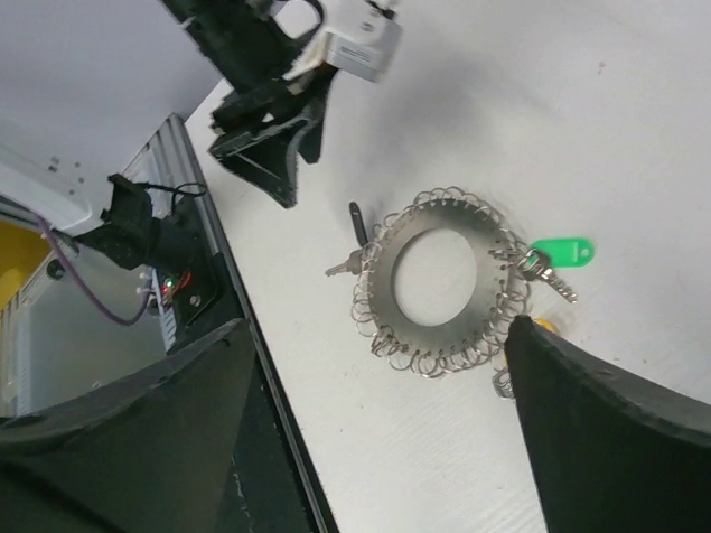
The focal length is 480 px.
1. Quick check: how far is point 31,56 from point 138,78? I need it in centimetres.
13.7 centimetres
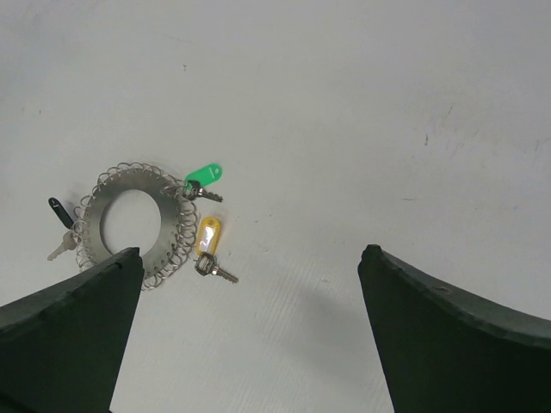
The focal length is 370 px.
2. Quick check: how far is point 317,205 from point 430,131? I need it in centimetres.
14.1 centimetres
